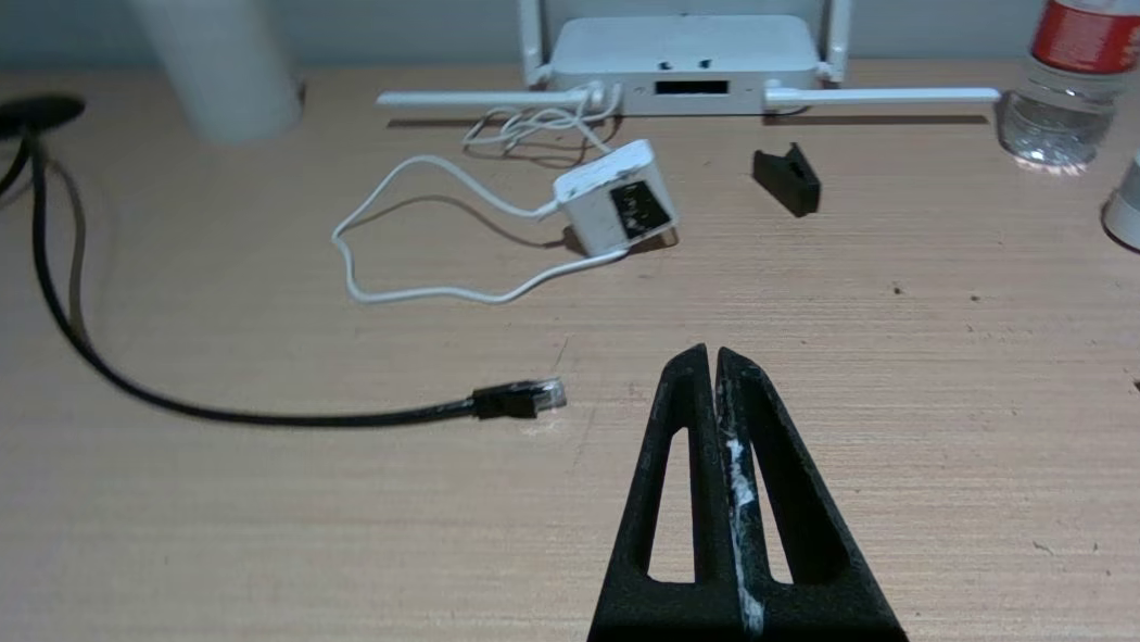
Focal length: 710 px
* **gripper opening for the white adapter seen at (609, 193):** 57 millimeters
